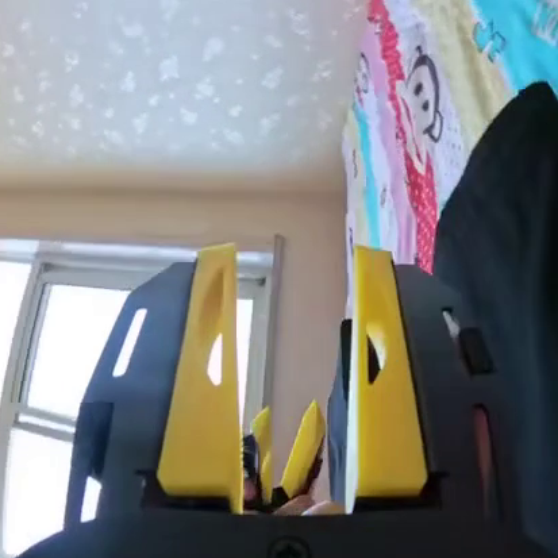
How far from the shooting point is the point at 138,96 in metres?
1.098

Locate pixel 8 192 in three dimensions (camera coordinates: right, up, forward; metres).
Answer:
(-1.428, 0.441, 1.675)

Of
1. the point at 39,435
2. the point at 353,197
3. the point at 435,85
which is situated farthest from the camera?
the point at 39,435

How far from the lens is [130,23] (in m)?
0.835

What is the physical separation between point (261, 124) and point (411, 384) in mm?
1255

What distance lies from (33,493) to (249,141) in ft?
5.928

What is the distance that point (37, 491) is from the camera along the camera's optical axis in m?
1.385

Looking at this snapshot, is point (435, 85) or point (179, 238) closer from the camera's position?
point (435, 85)

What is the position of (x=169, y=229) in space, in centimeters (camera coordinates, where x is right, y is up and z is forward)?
(-46.7, 21.0, 156.4)

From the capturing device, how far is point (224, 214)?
156.4 cm

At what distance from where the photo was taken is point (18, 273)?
176.7 centimetres

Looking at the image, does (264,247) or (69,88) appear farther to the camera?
(264,247)

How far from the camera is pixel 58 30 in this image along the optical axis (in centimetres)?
83.4

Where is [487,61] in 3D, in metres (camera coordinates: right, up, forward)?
(0.202, 0.209, 0.297)

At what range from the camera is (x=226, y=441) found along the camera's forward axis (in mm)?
69

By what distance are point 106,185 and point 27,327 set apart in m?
0.794

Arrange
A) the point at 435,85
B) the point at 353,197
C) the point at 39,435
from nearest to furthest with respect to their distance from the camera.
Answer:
1. the point at 435,85
2. the point at 353,197
3. the point at 39,435

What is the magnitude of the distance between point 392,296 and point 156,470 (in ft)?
0.226

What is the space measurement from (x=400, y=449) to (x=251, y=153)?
1.379 meters

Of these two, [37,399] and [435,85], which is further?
[37,399]

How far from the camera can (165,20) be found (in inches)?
32.79

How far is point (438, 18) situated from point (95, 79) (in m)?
1.052

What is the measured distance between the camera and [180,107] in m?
1.145
